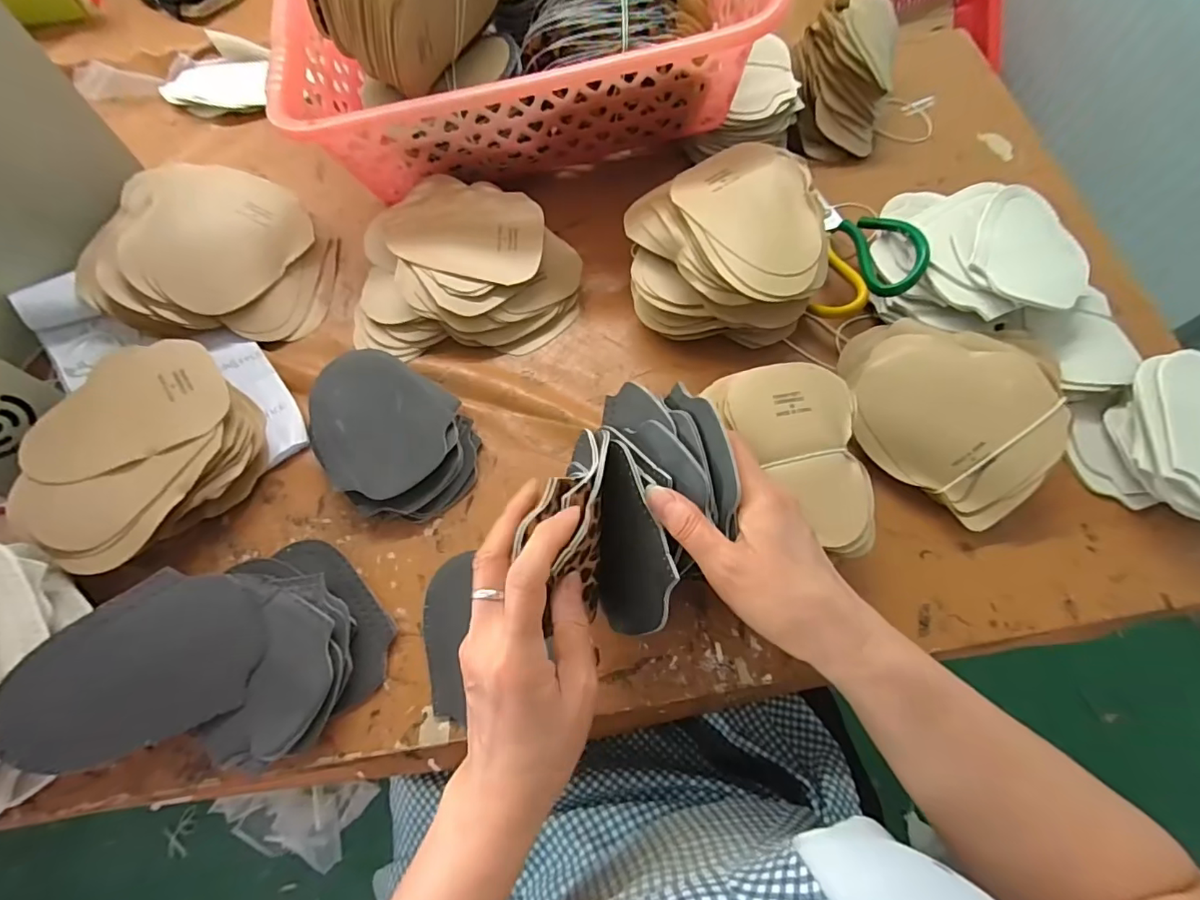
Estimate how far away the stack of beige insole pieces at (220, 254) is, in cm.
46.5
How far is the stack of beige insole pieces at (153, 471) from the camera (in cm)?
39.5
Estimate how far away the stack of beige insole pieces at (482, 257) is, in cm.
48.3
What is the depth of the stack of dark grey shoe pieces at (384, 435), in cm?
42.3
